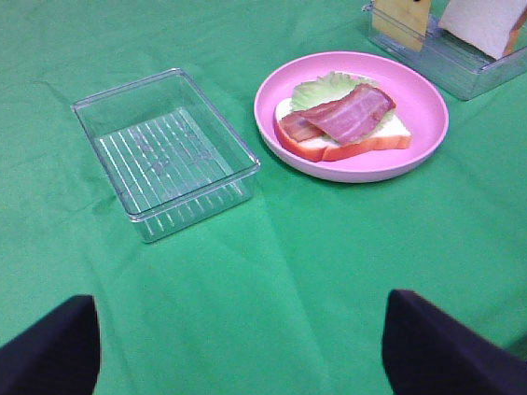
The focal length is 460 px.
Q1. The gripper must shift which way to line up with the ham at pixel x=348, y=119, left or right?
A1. right

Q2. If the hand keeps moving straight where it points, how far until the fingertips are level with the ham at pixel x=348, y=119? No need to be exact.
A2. 39cm

